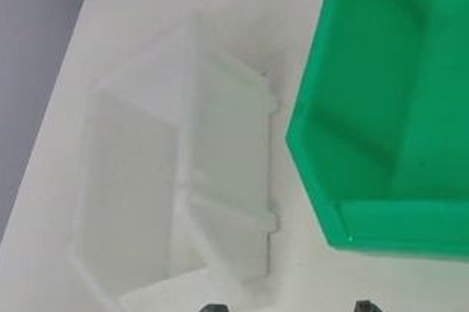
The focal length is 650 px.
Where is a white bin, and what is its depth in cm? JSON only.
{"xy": [147, 217], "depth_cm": 47.1}
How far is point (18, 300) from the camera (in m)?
0.62
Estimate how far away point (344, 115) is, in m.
0.33
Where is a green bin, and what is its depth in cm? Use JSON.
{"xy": [439, 142], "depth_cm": 35.2}
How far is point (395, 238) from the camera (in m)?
0.31
